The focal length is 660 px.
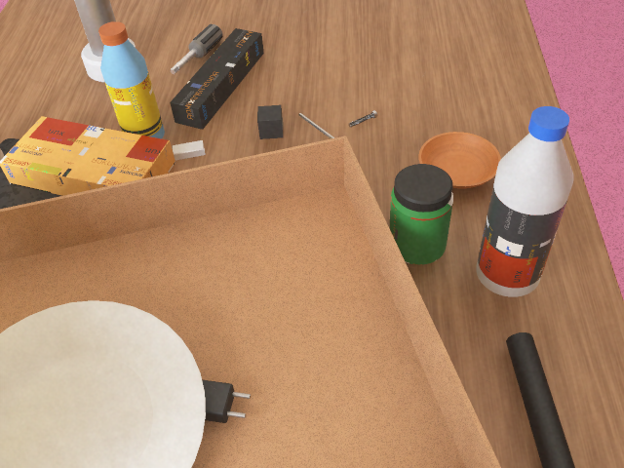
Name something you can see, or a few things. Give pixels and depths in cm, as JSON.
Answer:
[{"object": "bowl", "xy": [462, 158], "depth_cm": 80.4}, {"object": "jar", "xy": [421, 213], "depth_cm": 64.3}, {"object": "cube", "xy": [270, 122], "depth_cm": 83.3}, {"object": "box", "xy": [217, 79], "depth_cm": 88.5}]

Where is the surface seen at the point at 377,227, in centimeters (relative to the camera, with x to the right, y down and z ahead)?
(6.6, -0.6, 66.7)

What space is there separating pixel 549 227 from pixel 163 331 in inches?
14.33

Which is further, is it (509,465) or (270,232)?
(270,232)

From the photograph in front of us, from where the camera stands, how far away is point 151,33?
40.73 inches

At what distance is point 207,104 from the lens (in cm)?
86.4

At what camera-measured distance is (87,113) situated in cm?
90.7

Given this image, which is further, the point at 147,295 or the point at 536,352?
the point at 147,295

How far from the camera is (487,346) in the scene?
634 mm

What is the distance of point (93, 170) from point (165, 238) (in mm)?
125

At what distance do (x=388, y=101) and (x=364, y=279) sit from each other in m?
0.30

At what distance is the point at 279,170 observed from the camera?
2.425 ft

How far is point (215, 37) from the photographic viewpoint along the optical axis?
0.99 meters

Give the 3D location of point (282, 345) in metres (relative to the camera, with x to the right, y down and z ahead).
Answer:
(-0.029, 0.108, 0.642)

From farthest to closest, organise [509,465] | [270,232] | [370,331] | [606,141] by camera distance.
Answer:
[606,141] → [270,232] → [370,331] → [509,465]

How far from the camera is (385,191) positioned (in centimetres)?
77.9

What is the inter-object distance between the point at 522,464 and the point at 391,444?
0.11 meters

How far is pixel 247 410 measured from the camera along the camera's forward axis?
1.963 feet
